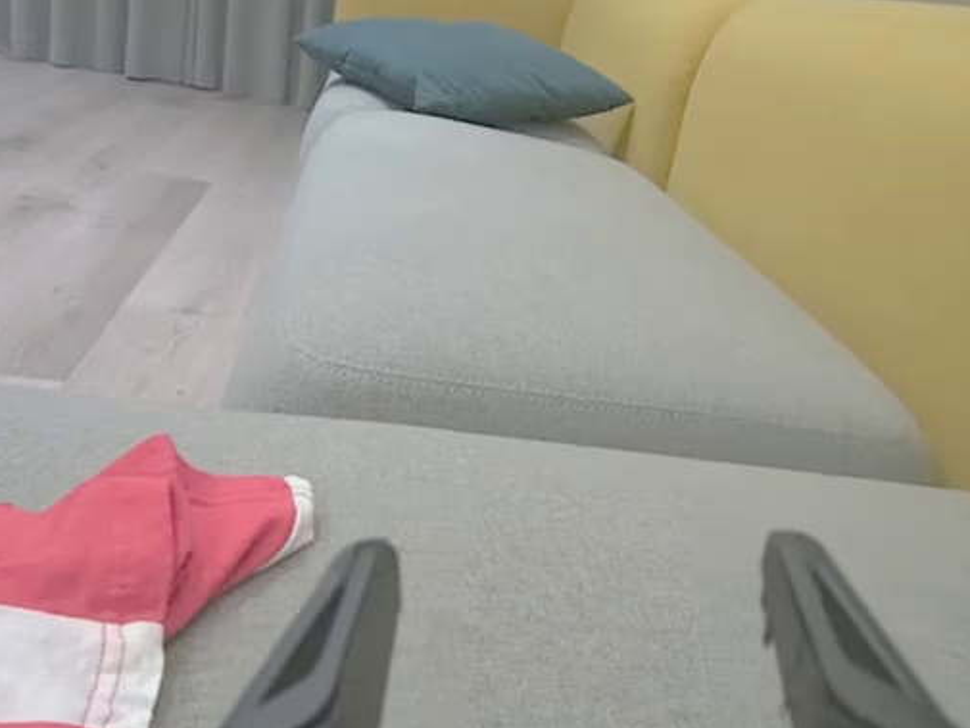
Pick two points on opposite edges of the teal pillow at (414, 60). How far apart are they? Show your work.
Actual span ≈ 64.8 cm
Opposite edges: (296, 39), (629, 100)
Span in the image = √((629 − 296)² + (100 − 39)²) = 339 px
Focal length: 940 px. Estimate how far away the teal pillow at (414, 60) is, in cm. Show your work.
Depth = focal length × actual span ÷ span in the image = 940 × 64.8 ÷ 339 = 179.7 cm
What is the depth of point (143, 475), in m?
0.320
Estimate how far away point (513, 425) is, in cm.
66.9
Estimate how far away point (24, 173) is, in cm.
203.2
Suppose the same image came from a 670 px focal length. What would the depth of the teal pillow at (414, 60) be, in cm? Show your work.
Depth = focal length × actual span ÷ span in the image = 670 × 64.8 ÷ 339 = 128.1 cm
